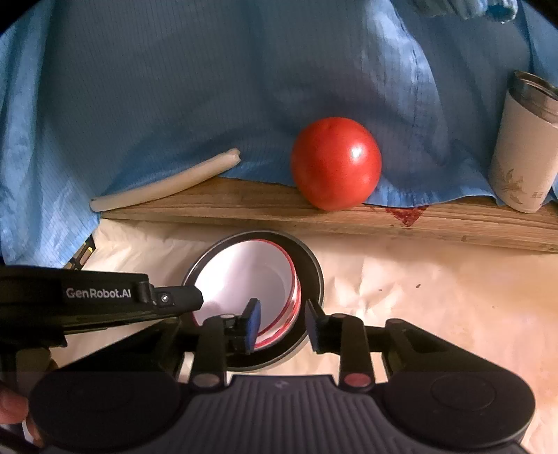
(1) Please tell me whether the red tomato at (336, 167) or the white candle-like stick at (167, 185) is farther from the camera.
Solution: the white candle-like stick
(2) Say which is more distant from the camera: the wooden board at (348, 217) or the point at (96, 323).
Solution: the wooden board at (348, 217)
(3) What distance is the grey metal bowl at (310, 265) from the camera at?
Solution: about 0.203 m
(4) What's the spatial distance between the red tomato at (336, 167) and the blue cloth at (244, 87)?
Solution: about 0.118 m
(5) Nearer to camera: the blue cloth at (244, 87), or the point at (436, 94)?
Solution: the point at (436, 94)
